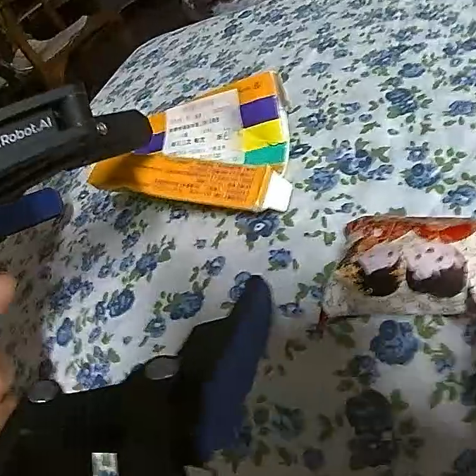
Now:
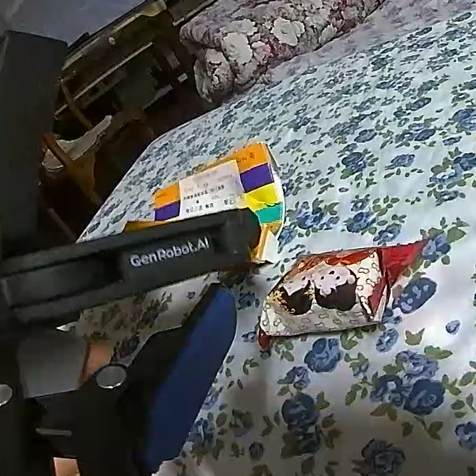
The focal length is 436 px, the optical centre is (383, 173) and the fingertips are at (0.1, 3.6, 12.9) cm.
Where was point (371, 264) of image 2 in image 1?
out of view
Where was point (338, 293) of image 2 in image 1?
[441, 279]
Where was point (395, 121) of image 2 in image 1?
[447, 59]
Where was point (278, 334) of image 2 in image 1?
[338, 314]
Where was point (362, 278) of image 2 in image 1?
[472, 262]
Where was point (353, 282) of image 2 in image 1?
[461, 265]
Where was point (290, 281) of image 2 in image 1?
[368, 254]
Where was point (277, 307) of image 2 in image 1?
[347, 285]
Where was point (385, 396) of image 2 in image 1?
out of view
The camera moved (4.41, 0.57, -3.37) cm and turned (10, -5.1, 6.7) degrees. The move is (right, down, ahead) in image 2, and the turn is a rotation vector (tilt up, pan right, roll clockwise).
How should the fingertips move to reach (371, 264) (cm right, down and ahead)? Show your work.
In image 1: out of view, so can't triangulate
Depth ≈ 14.6 cm
Right of the camera = (x − centre x) × depth ÷ focal length = (371 − 383) × 14.6 ÷ 436 = -0.4 cm
Down from the camera = (y − centre y) × depth ÷ focal length = (264 − 173) × 14.6 ÷ 436 = 3.0 cm
From the fingertips = (right, down, depth) − fingertips = (-0.4, 3.0, 14.6) − (0.1, 3.6, 12.9) = (-0.5, -0.6, 1.7) cm
Would closing now pinch that exact spot? no
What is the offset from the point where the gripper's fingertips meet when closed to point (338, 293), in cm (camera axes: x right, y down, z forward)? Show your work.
In image 1: (441, 279)
Lens distortion: small
Corrected for the turn = (441, 279) rotated by (-10, 5.1, -6.7) degrees = (504, 356)
Parallax in x = 504 − 338 = 166 px
Pixels from centre = 504 − 383 = 121 px
Depth = (focal length × move right − pixels from centre × move ahead) ÷ parallax = (436 × 4.41 − 121 × (-3.37)) ÷ 166 = (1922.76 − (-407.77)) ÷ 166 = 2330.53 ÷ 166 = 14.0 cm
Right of the camera ≈ -1.5 cm
Down from the camera ≈ 4.0 cm
From the fingertips = (right, down, depth) − fingertips = (-1.5, 4.0, 14.0) − (0.1, 3.6, 12.9) = (-1.6, 0.4, 1.1) cm
Would closing now pinch that exact spot? maybe
